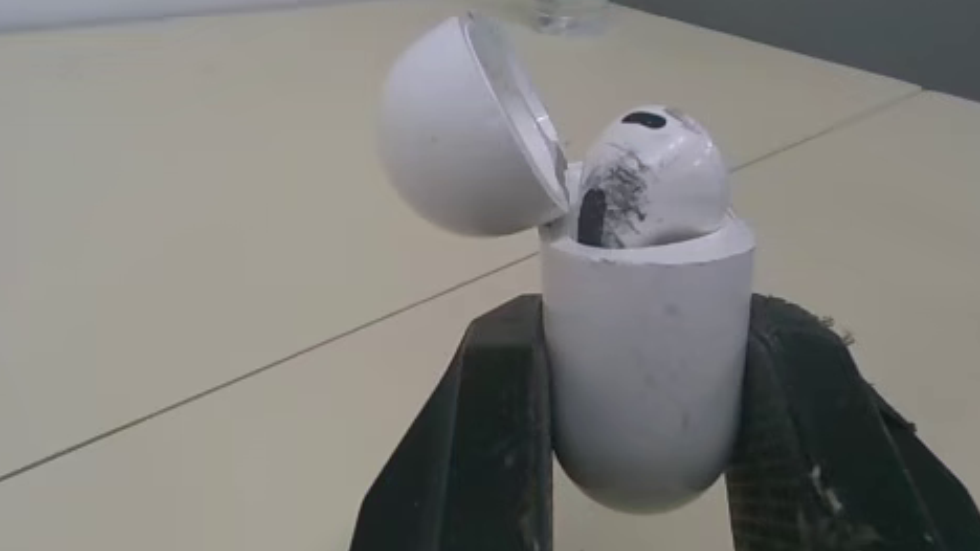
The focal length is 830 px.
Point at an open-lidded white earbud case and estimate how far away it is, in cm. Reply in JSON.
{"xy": [646, 250], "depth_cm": 7.3}
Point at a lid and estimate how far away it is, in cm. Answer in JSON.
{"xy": [470, 147], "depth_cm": 7.2}
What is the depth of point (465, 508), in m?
0.062
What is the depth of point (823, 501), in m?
0.063
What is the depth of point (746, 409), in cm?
7.8
